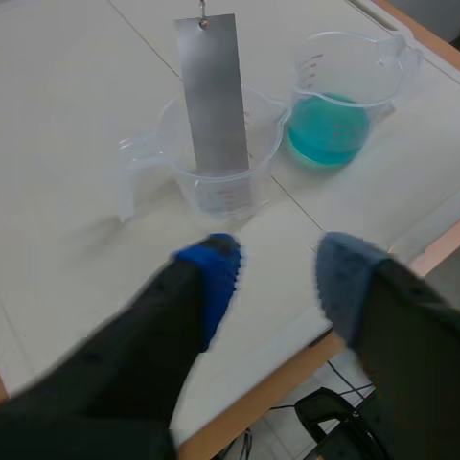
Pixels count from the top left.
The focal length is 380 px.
need distance the blue solution at x=327, y=131 to the metal plate at x=207, y=50
No need to be exact.
Answer: Approximately 12cm.
wondering how long the metal plate at x=207, y=50 is
No need to be exact.
Answer: Approximately 11cm.
Before I do anything, I need to know how wide the blue solution at x=327, y=131 is. No need to be exact.
Answer: Approximately 7cm.
Width of the metal plate at x=207, y=50 please. No need to be exact.
Answer: Approximately 4cm.
closer to camera: the metal plate at x=207, y=50 or the blue solution at x=327, y=131?
Answer: The metal plate.
